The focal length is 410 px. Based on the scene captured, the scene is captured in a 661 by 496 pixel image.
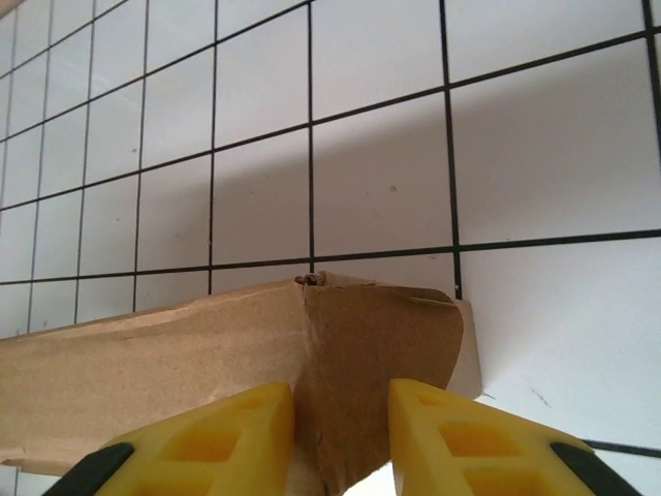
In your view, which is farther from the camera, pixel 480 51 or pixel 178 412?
pixel 480 51

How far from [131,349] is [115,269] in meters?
0.315

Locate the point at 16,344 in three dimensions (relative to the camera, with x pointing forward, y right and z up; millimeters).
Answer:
(162, -126, -37)

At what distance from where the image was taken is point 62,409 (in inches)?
5.56

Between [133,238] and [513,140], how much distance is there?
34.0cm

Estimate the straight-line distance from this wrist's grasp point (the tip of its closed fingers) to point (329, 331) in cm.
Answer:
1.6

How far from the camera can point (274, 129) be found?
0.316 m

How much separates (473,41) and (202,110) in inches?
9.11

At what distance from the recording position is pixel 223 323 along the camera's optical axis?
0.357 ft

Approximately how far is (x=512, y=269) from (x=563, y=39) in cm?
12.8

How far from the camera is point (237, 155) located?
334 millimetres

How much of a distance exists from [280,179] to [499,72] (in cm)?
16.2

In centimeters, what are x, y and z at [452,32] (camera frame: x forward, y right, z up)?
(25.1, 7.6, 13.6)

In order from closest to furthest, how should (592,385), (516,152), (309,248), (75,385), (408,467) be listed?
1. (408,467)
2. (75,385)
3. (592,385)
4. (516,152)
5. (309,248)

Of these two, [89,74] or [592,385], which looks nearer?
[592,385]

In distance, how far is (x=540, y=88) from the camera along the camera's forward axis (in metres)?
0.223

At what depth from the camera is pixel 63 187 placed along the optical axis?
18.48 inches

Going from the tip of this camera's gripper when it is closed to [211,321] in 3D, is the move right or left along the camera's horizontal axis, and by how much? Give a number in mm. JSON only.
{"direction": "left", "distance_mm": 35}

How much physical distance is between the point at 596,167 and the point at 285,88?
21.9cm

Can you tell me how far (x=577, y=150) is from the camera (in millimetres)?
211

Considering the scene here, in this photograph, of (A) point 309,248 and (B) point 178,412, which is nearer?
(B) point 178,412

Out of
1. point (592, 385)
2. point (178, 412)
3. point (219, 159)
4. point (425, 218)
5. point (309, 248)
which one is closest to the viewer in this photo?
point (178, 412)

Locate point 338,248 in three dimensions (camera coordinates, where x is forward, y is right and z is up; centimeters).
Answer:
(27.8, 0.5, 0.3)

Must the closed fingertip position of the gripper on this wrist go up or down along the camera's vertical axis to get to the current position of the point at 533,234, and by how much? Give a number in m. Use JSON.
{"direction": "up", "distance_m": 0.044}

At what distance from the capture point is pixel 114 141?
42.7cm

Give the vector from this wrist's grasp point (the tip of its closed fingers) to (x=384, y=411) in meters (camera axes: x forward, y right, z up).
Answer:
(0.008, 0.011, -0.005)

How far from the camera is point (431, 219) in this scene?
0.247 meters
